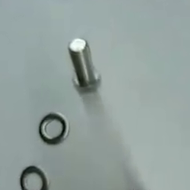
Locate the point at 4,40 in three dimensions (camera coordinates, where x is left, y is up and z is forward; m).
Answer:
(0.153, 0.093, 0.282)

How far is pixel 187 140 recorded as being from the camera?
7.05 inches

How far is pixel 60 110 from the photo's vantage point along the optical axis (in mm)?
212

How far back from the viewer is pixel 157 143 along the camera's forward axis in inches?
7.18

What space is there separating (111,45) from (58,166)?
6.37 inches

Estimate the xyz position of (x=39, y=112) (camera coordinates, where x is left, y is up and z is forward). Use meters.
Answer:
(0.065, -0.018, 0.214)

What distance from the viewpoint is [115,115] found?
20.2 centimetres

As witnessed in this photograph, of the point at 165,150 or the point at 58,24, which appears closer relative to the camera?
the point at 165,150

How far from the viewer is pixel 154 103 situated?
202 mm

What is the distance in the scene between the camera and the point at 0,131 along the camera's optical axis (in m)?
0.211

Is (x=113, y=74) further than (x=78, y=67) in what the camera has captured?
Yes

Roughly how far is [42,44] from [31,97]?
0.084 m

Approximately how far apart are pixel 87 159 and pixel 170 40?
0.190 meters

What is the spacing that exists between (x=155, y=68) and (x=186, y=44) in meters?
0.068

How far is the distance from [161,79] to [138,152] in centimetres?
9.2

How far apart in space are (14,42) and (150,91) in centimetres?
22.0

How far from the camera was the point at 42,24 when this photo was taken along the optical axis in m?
0.284

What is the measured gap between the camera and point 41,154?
192 millimetres

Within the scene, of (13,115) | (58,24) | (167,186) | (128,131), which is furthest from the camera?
(58,24)

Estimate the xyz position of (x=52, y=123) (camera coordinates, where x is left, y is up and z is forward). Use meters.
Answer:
(0.047, -0.030, 0.205)

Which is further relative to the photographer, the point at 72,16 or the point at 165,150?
the point at 72,16

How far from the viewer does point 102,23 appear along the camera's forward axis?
26.7cm

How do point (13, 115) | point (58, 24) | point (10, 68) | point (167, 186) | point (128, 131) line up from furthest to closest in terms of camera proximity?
point (58, 24) → point (10, 68) → point (13, 115) → point (128, 131) → point (167, 186)
